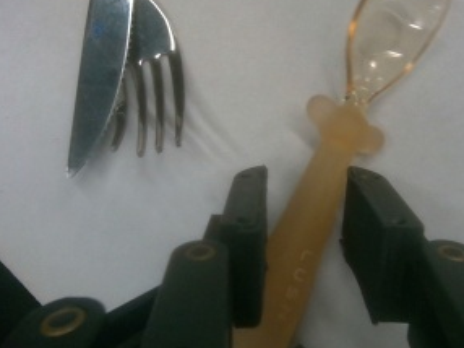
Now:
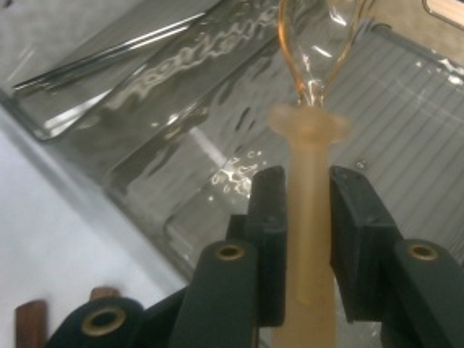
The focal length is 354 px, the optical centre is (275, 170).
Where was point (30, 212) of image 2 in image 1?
out of view
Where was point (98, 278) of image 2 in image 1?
out of view
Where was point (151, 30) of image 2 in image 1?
out of view
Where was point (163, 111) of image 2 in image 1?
out of view
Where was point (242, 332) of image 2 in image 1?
on the gripper
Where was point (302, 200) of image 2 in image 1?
moved
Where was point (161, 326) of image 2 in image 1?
on the gripper
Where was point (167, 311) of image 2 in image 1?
on the gripper
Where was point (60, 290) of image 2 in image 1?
out of view
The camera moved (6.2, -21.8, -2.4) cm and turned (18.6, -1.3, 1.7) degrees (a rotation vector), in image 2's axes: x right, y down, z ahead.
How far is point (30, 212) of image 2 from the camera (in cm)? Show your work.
In image 1: out of view, so can't triangulate
Depth by eye ≈ 25.3 cm
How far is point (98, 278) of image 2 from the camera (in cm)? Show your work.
In image 1: out of view, so can't triangulate
Depth by eye ≈ 22.9 cm
